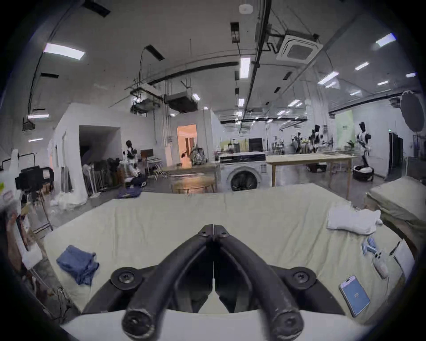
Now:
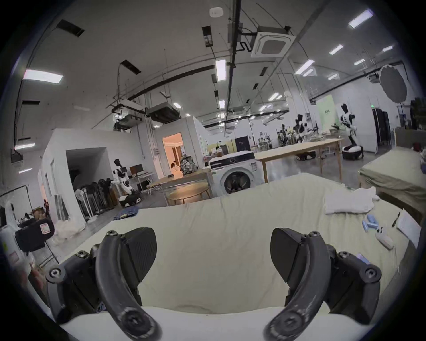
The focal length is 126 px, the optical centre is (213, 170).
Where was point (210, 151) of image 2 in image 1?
[222, 147]
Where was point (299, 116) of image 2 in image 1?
[317, 126]
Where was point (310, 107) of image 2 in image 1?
[328, 119]
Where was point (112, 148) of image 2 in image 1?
[125, 130]
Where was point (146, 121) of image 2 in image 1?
[163, 108]
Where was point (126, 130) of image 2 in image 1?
[142, 114]
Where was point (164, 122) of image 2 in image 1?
[181, 111]
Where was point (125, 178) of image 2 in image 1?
[134, 160]
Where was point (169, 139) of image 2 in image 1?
[184, 129]
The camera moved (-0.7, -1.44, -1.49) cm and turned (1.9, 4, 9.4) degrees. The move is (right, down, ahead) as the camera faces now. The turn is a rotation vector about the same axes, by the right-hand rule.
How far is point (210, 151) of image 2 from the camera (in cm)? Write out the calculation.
Match in image 1: (222, 147)
Lens distortion: small
Without the rotation = (222, 147) rotated by (-1.9, -4, -9.4) degrees = (210, 151)
Parallax in x = 210 - 210 = 0 px, too small to triangulate
Depth by eye ≈ 785.0 cm
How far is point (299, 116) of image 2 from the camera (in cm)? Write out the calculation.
Match in image 1: (317, 126)
Lens distortion: too large to triangulate
Depth by eye ≈ 339.6 cm
